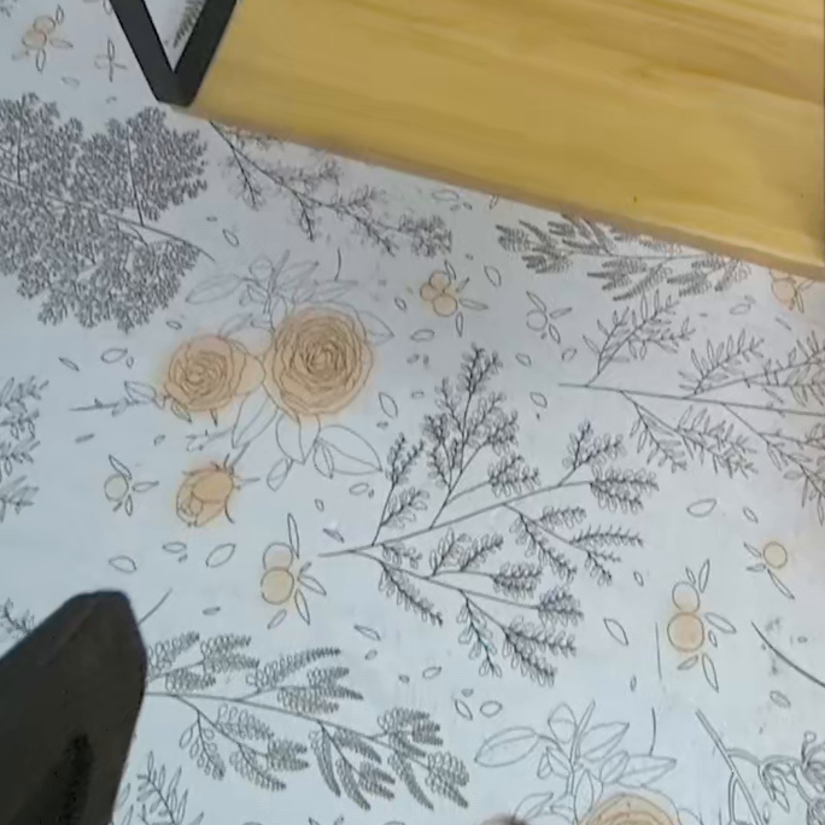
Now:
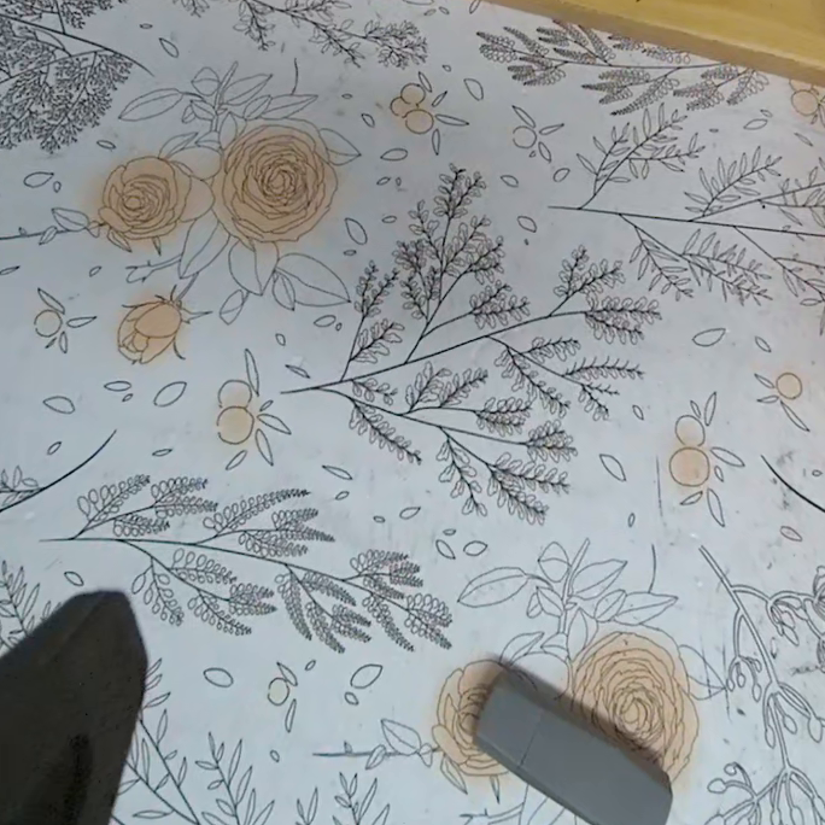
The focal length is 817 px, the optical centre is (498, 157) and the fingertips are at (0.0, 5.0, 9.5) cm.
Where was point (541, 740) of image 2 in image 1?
out of view
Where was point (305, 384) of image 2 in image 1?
[340, 547]
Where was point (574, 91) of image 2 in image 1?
[580, 278]
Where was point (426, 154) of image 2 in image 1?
[450, 335]
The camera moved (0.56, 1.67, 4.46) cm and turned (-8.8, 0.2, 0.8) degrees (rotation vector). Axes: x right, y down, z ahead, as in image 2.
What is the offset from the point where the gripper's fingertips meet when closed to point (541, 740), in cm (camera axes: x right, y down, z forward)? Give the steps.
Match in image 1: out of view, so can't triangulate
Depth by eye ≈ 21.5 cm
Right of the camera ≈ 1.1 cm
Down from the camera ≈ 14.4 cm
Offset = (right, down, depth) − fingertips = (1.1, 14.4, 21.5) − (0.0, 5.0, 9.5) = (1.1, 9.4, 12.0) cm
Is that point where the fingertips would close? no
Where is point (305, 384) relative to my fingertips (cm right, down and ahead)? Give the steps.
Match in image 1: (340, 547)
Lens distortion: small
With the camera's turn undone = (340, 547) rotated by (8.8, -0.2, -0.8) degrees = (351, 405)
Parallax in x = 351 − 305 = 46 px
Pixels from centre = 351 − 498 = -147 px
Depth = (focal length × move right − pixels from centre × move ahead) / parallax = (817 × 0.56 − (-147) × 4.46) / 46 = (457.52 − (-655.62)) / 46 = 1113.14 / 46 = 24.2 cm
Right of the camera ≈ -5.7 cm
Down from the camera ≈ 6.3 cm
Offset = (right, down, depth) − fingertips = (-5.7, 6.3, 24.2) − (0.0, 5.0, 9.5) = (-5.7, 1.3, 14.7) cm
Is that point where the fingertips would close? no
